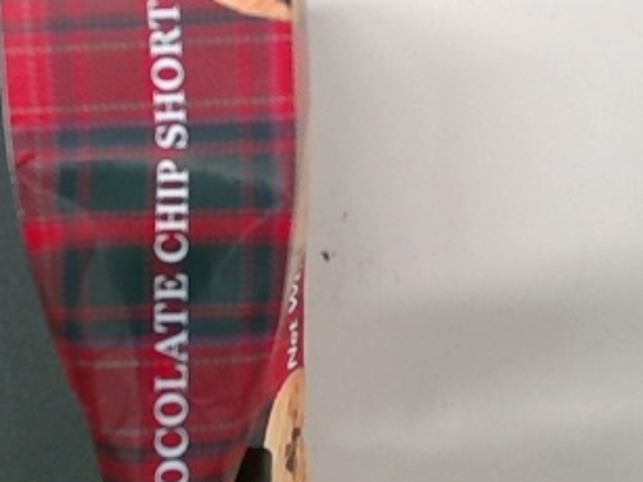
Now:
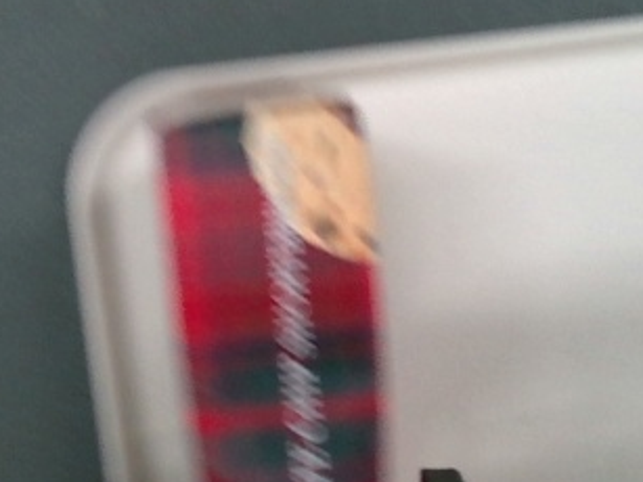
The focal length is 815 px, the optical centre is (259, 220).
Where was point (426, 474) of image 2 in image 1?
on the gripper
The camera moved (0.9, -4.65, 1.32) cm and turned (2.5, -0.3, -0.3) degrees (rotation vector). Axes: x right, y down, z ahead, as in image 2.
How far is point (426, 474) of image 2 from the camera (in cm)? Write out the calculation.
Match in image 1: it moves with the camera, so can't triangulate
Depth: about 14.5 cm
